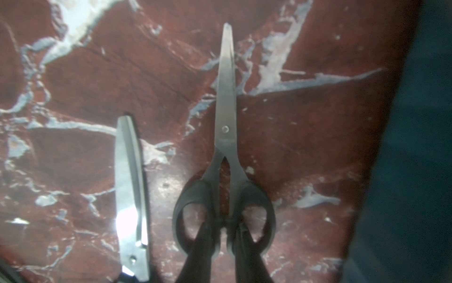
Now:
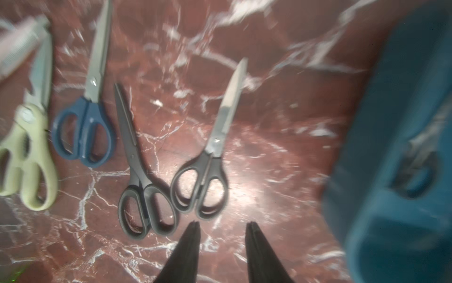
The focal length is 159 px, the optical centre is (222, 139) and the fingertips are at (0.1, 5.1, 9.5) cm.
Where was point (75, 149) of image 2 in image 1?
out of view
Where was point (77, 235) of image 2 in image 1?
out of view
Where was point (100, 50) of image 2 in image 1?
out of view
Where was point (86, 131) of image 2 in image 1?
out of view
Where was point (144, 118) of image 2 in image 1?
[12, 246]
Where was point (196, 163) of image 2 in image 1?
out of view
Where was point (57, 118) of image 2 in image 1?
out of view
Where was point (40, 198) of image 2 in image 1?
out of view
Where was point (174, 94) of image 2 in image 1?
[37, 202]
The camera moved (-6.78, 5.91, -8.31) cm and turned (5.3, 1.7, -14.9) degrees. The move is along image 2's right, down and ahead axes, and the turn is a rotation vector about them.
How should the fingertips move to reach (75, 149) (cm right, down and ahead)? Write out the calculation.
Same point in image 1: out of view, so can't triangulate
Depth by eye ≈ 17.8 cm
Right of the camera = (x − centre x) × depth ÷ focal length = (75 − 222) × 17.8 ÷ 159 = -16.5 cm
Down from the camera = (y − centre y) × depth ÷ focal length = (149 − 139) × 17.8 ÷ 159 = 1.1 cm
Offset = (right, down, depth) − fingertips = (-16.5, 1.1, 17.8) − (0.1, 5.1, 9.5) = (-16.6, -4.0, 8.3) cm
Would closing now pinch that exact spot? no
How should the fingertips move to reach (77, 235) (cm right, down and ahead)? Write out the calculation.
Same point in image 1: out of view, so can't triangulate
Depth by eye ≈ 21.5 cm
Right of the camera ≈ -19.6 cm
Down from the camera ≈ 12.2 cm
Offset = (right, down, depth) − fingertips = (-19.6, 12.2, 21.5) − (0.1, 5.1, 9.5) = (-19.7, 7.1, 12.0) cm
Would closing now pinch that exact spot? no
